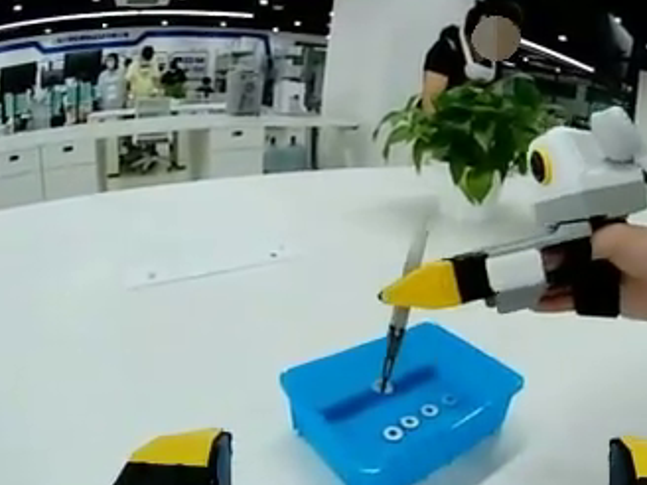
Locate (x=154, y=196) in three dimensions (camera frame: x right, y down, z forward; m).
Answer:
(-0.431, -0.112, 0.985)

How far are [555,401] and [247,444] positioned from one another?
291 mm

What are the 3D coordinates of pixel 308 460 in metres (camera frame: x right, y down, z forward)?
(-0.020, 0.169, 0.296)

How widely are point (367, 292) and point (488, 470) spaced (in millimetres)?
315

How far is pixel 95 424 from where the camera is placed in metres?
0.31

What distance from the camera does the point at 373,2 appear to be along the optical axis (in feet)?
10.01

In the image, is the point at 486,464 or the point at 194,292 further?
the point at 194,292

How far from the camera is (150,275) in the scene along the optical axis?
0.59 m

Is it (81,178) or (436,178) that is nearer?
(436,178)

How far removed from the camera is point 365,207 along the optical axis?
0.94 meters

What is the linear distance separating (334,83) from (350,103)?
1.229 ft

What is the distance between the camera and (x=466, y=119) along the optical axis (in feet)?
2.49

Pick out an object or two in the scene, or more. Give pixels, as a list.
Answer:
- container (464,407)

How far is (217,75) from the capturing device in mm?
5585

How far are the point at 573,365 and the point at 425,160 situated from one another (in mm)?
608

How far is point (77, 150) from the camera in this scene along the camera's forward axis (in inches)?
88.64

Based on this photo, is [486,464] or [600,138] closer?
[600,138]

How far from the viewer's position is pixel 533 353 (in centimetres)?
42.0
